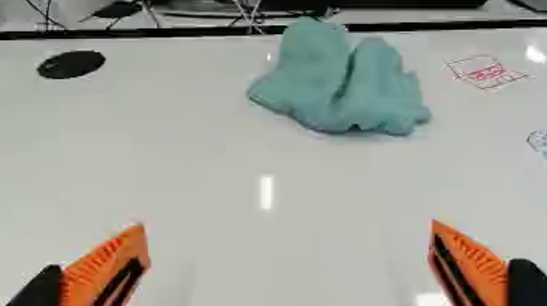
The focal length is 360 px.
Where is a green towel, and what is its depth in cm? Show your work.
Pixel: (338, 90)
Endpoints: (278, 60), (429, 112)
Apparent span = sqrt((429 - 278)**2 + (112 - 60)**2) = 160 px
Real span ~ 20.5 cm
Distance from the camera = focal length * real span / apparent span = 360 * 20.5 / 160 = 46.1 cm
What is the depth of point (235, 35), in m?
0.628
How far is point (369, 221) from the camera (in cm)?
30.2
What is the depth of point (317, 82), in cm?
42.8
